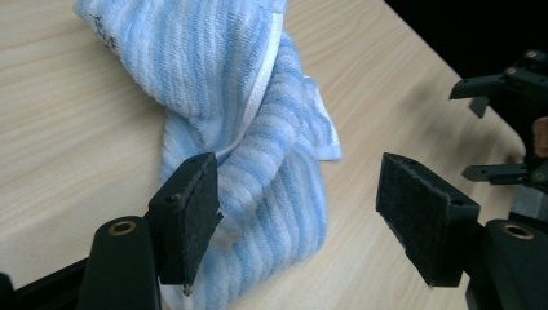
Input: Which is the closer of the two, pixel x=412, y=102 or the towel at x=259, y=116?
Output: The towel at x=259, y=116, it seems.
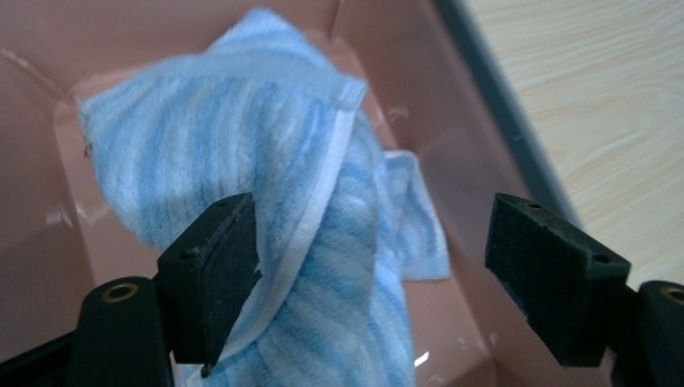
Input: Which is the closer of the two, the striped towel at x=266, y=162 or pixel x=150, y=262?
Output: The striped towel at x=266, y=162, it seems.
